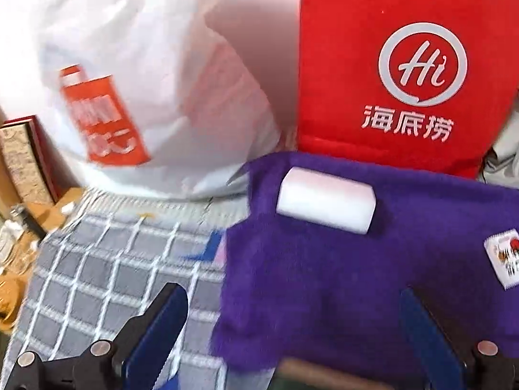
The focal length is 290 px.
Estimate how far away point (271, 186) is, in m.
0.282
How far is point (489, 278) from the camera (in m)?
0.258
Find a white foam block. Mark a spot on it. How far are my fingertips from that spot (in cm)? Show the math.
Where the fingertips would meet: at (293, 284), depth ~ 13.1 cm
White foam block: at (326, 199), depth ~ 24.4 cm
Forward = object depth - fingertip depth = 24.4 - 13.1 = 11.3 cm
Right of the fingertips ~ 2.7 cm
Down from the fingertips ~ -4.1 cm
Total distance = sqrt(forward**2 + right**2 + down**2) = sqrt(11.3**2 + 2.7**2 + (-4.1)**2) = 12.3 cm
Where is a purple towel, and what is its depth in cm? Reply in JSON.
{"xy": [370, 282], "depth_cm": 25.3}
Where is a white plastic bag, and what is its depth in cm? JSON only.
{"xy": [131, 66], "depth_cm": 16.0}
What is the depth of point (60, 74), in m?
0.162
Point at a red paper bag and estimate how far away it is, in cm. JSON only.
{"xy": [414, 57], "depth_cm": 21.9}
